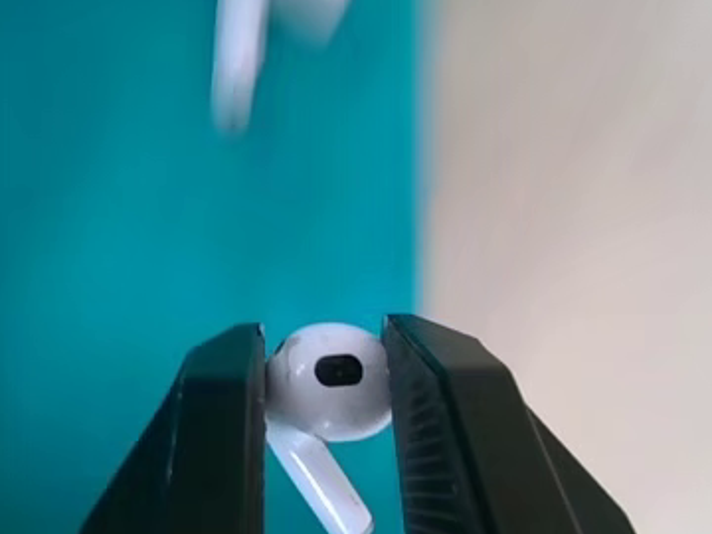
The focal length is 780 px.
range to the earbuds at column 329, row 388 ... 9.6 centimetres
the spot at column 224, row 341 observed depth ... 8.7 centimetres
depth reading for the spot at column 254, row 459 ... 6.7 centimetres
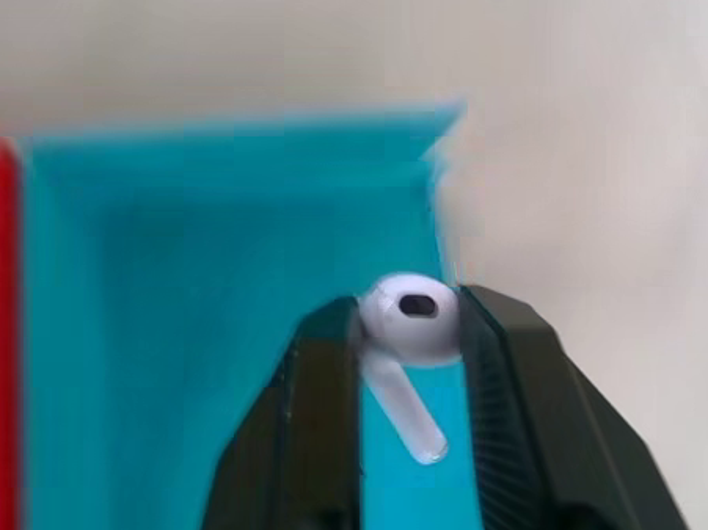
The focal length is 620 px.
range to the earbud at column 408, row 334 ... 9.7 centimetres
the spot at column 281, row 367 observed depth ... 7.6 centimetres
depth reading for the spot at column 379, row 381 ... 10.3 centimetres
